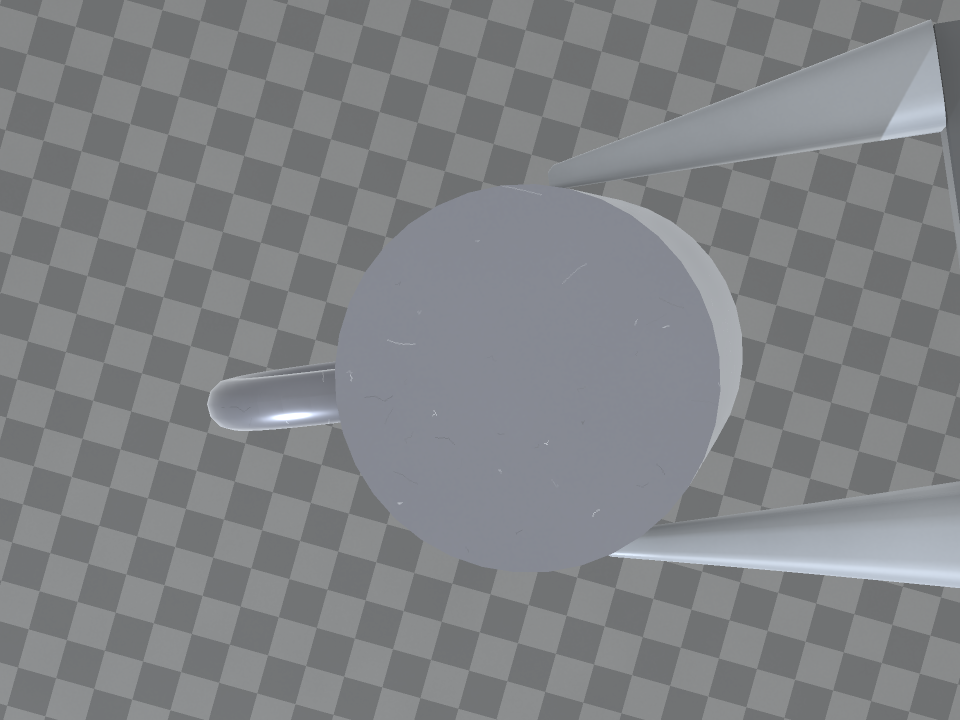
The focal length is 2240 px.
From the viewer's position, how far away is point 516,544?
38.7cm

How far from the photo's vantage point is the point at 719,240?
641 millimetres

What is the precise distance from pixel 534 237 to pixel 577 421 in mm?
32

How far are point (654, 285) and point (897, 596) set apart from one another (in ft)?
0.937

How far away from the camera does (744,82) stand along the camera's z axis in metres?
0.641

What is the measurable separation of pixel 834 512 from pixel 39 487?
0.960ft

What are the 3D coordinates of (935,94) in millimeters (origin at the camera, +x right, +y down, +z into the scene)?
(82, -48, 405)

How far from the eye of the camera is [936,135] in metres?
0.641

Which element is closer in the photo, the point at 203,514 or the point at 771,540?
the point at 771,540

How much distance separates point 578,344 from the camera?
1.259 feet

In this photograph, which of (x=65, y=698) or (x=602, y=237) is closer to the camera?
(x=602, y=237)

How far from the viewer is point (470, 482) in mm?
388

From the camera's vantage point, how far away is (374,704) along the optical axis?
640 millimetres

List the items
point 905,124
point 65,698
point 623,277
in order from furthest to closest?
point 65,698 > point 905,124 > point 623,277

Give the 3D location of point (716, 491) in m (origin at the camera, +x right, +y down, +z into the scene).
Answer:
(0.068, 0.038, 0.640)

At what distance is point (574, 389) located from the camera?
15.12 inches

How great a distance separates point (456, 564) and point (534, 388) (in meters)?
0.261
